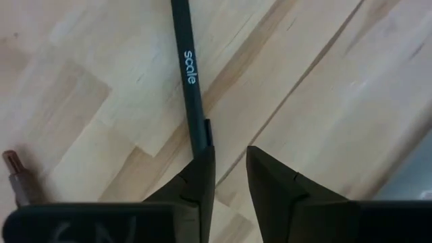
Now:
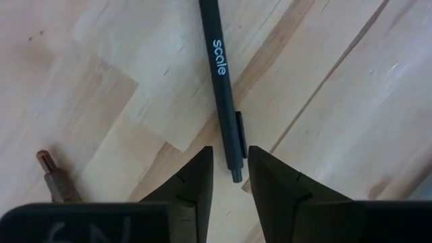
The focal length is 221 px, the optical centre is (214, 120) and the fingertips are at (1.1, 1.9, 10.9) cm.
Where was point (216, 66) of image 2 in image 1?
[186, 75]
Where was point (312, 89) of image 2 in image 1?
[278, 101]
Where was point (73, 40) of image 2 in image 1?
[48, 44]
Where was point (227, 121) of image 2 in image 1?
[197, 128]
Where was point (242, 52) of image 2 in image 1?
[213, 63]
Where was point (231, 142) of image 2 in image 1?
[199, 148]
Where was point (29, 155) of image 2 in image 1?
out of view
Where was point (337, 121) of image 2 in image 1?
[302, 133]
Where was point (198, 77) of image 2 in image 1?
[170, 86]
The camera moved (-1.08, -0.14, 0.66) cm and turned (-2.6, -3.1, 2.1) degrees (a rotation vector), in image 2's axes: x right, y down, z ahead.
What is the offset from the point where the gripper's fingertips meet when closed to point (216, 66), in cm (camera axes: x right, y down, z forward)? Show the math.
In image 1: (186, 75)
Lens distortion: small
With the camera's turn undone = (186, 75) rotated by (2.6, 3.1, -2.1) degrees = (196, 66)
Parallax in x = 196 - 216 = -20 px
Pixels from centre = 196 - 214 = -18 px
Depth = (focal length * move right - pixels from centre * move ahead) / parallax = (221 * (-1.08) - (-18) * 0.66) / (-20) = (-238.68 - (-11.88)) / (-20) = -226.8 / (-20) = 11.3 cm
Right of the camera = (x - centre x) * depth / focal length = (216 - 214) * 11.3 / 221 = 0.1 cm
Down from the camera = (y - centre y) * depth / focal length = (66 - 120) * 11.3 / 221 = -2.8 cm
From the fingertips = (right, down, depth) - fingertips = (0.1, -2.8, 11.3) - (1.1, 1.9, 10.9) = (-1.0, -4.7, 0.4) cm
Would the fingertips close on that exact spot? no
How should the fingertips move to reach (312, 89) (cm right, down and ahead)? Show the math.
In image 1: (278, 101)
Lens distortion: small
With the camera's turn undone = (278, 101) rotated by (2.6, 3.1, -2.1) degrees = (291, 88)
Parallax in x = 291 - 312 = -21 px
Pixels from centre = 291 - 214 = 77 px
Depth = (focal length * move right - pixels from centre * move ahead) / parallax = (221 * (-1.08) - 77 * 0.66) / (-21) = (-238.68 - 50.82) / (-21) = -289.5 / (-21) = 13.8 cm
Right of the camera = (x - centre x) * depth / focal length = (312 - 214) * 13.8 / 221 = 6.1 cm
Down from the camera = (y - centre y) * depth / focal length = (89 - 120) * 13.8 / 221 = -1.9 cm
From the fingertips = (right, down, depth) - fingertips = (6.1, -1.9, 13.8) - (1.1, 1.9, 10.9) = (5.0, -3.8, 2.9) cm
Would the fingertips close on that exact spot? no
